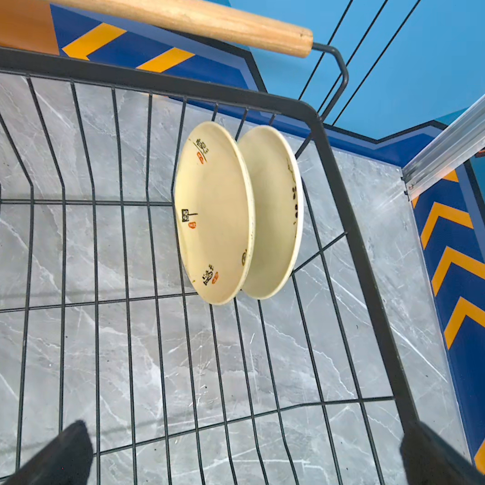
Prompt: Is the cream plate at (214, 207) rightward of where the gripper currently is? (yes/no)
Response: no

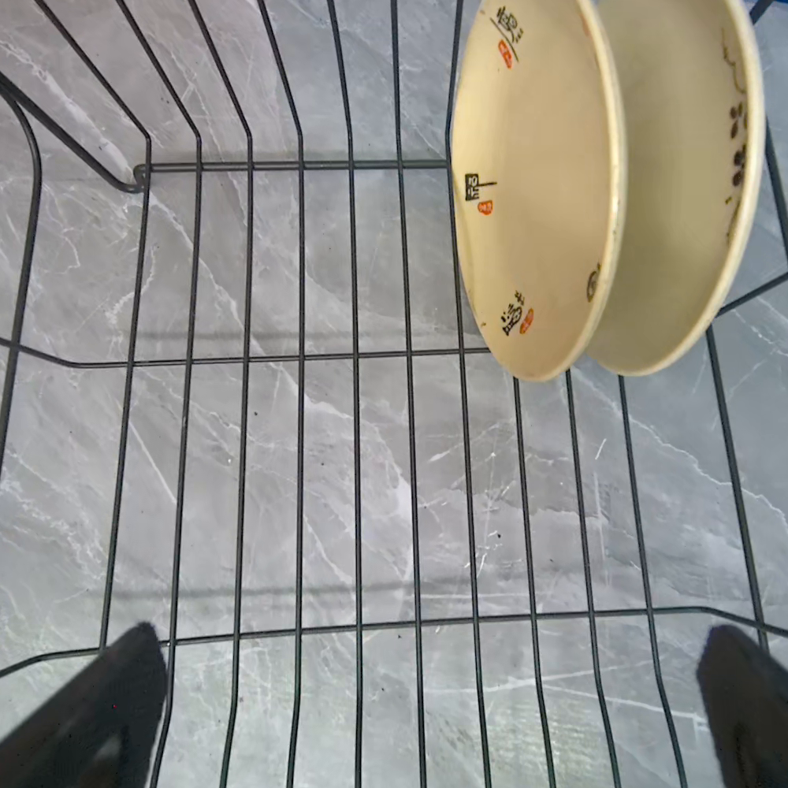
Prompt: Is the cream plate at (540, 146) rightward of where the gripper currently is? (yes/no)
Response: yes

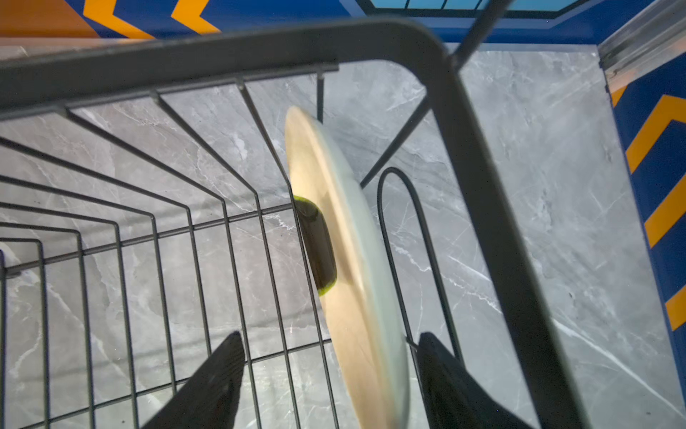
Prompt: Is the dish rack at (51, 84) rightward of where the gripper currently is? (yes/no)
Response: no

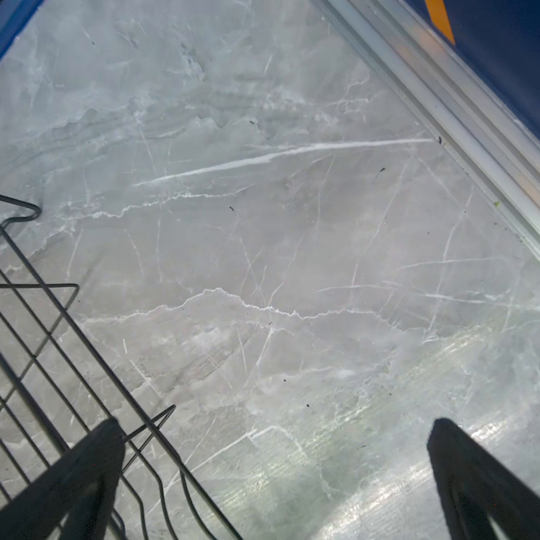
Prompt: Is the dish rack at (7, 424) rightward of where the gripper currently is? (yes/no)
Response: no

